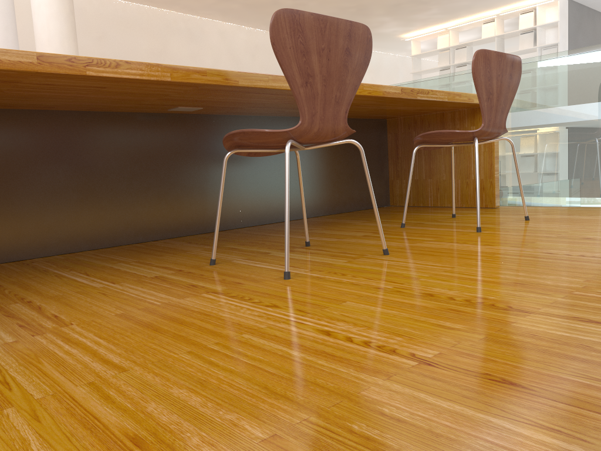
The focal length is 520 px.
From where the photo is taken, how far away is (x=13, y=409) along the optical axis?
67 centimetres

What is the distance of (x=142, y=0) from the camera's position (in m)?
7.82

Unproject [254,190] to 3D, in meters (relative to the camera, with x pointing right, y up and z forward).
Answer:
(-0.23, 0.18, 2.65)

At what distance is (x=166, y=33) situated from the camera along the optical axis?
8.28m

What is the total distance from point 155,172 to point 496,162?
1.80 metres

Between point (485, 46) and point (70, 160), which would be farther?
point (485, 46)

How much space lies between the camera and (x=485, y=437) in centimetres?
54

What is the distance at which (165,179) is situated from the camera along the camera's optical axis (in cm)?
232

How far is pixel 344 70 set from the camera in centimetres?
148

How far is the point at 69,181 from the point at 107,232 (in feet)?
0.83

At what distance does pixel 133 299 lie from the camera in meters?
1.23

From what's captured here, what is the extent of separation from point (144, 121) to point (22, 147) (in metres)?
0.50

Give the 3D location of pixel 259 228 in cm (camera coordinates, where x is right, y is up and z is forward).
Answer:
(-20, -1, 257)

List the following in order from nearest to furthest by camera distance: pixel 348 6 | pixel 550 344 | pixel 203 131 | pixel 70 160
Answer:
1. pixel 550 344
2. pixel 70 160
3. pixel 203 131
4. pixel 348 6

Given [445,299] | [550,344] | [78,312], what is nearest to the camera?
[550,344]

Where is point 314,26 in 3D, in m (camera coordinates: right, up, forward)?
(0.04, 0.53, 1.37)

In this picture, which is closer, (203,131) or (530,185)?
(203,131)

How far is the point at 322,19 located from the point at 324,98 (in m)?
0.20

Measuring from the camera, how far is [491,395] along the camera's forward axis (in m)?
0.63

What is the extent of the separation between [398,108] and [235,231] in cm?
107

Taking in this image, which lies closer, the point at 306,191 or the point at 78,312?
the point at 78,312

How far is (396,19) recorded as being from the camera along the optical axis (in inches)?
359

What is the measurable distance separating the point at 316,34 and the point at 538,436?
1132 millimetres
